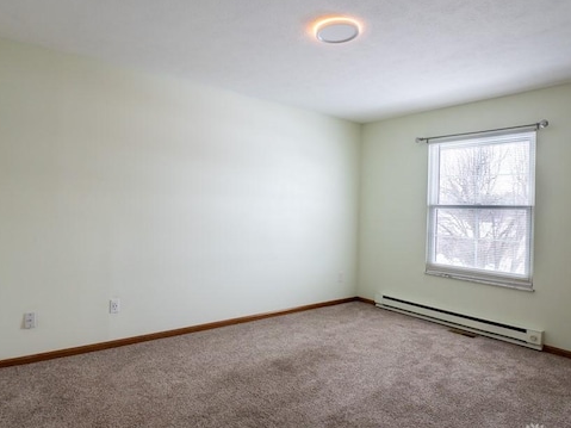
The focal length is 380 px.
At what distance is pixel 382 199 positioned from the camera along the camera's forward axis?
15.6ft

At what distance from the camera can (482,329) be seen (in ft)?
12.3

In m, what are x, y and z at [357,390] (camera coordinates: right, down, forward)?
(0.45, 1.12, 2.52)

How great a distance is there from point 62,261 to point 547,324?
13.2 feet

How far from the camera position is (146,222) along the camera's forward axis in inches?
127

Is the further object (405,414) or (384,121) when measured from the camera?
(384,121)

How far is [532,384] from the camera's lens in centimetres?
273

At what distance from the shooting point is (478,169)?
3.92m

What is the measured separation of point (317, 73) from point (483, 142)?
1.89 meters

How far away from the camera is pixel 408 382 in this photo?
267 centimetres

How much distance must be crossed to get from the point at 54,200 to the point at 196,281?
1393mm

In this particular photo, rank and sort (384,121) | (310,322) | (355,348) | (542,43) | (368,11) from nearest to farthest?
1. (368,11)
2. (542,43)
3. (355,348)
4. (310,322)
5. (384,121)

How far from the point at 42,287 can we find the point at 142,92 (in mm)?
1719

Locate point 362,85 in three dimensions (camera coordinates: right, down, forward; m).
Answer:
(0.69, -1.16, 3.44)

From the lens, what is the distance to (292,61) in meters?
2.92

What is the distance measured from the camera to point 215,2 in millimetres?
2088

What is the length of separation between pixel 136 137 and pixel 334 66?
1724 mm

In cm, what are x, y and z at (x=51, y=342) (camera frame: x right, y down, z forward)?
(-173, 95, 279)

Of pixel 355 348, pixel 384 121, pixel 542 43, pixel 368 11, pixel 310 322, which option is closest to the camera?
pixel 368 11

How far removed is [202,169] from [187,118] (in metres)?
0.48

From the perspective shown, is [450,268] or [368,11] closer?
[368,11]

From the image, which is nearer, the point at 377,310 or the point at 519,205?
the point at 519,205

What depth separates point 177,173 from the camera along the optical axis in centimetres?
339
